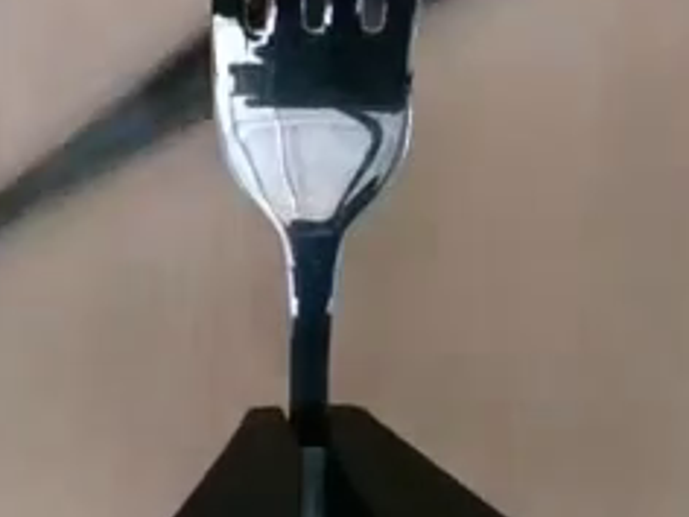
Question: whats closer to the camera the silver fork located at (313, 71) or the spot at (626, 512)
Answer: The silver fork located at (313, 71) is nearer the lens.

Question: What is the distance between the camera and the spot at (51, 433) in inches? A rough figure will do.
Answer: I'd estimate 5 in.

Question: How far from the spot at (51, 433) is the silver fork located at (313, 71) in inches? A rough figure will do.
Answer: They're about 3 in apart.

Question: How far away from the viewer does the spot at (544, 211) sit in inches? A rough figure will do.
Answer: 5 in from the camera.

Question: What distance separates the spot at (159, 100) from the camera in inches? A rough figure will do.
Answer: The camera is 5 in from the spot at (159, 100).

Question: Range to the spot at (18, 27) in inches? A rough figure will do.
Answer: It's about 5 in away.

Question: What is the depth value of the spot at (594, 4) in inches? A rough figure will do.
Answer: 5 in from the camera.

